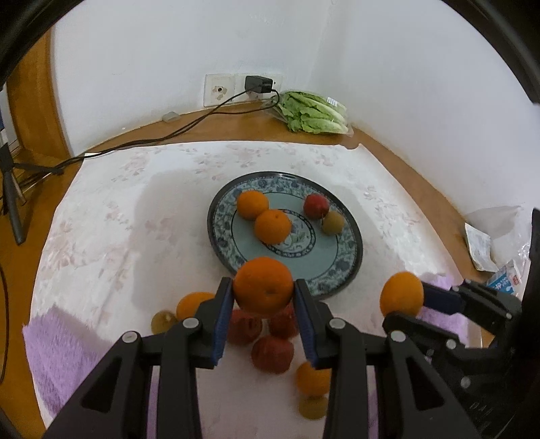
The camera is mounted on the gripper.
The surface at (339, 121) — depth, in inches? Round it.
17 in
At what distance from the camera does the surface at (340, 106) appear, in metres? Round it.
0.47 m
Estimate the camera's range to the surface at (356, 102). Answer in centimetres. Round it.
53 cm
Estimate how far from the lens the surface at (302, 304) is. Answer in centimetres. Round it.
10 cm
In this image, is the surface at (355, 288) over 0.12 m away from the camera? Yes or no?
Yes
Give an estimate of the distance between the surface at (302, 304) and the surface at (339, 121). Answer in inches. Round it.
19 in
